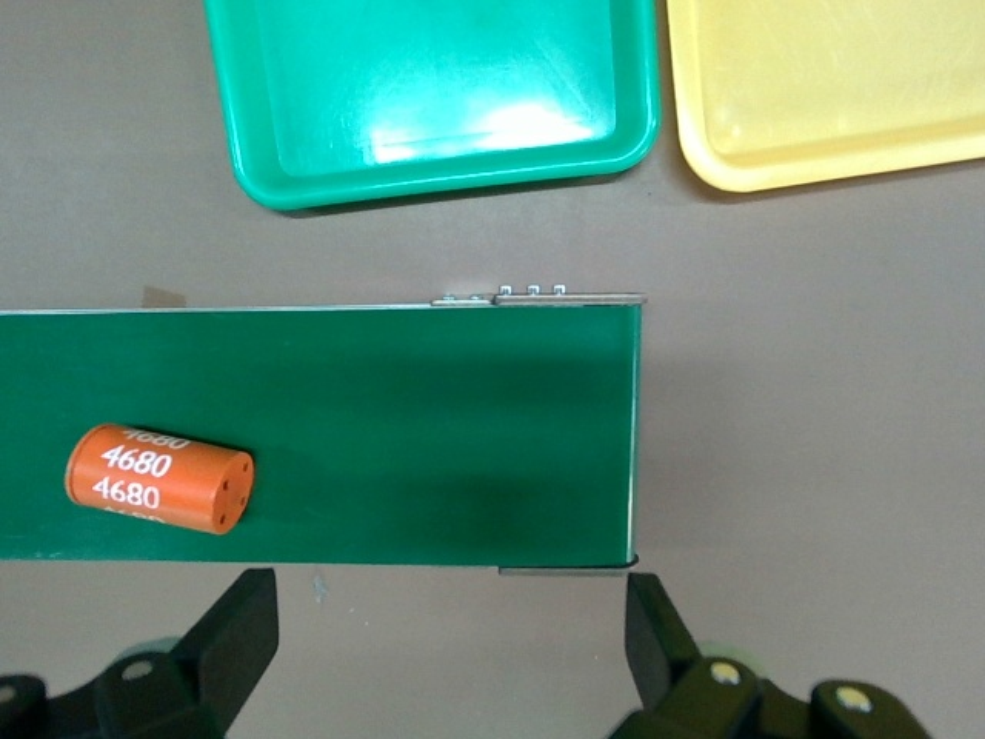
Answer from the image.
Is the conveyor belt @ 416,433 close enough for the gripper's fingertips, given they can travel 4 inches at most? no
Which horizontal direction in the frame leads the conveyor belt @ 416,433 to the orange cylinder @ 160,479? left
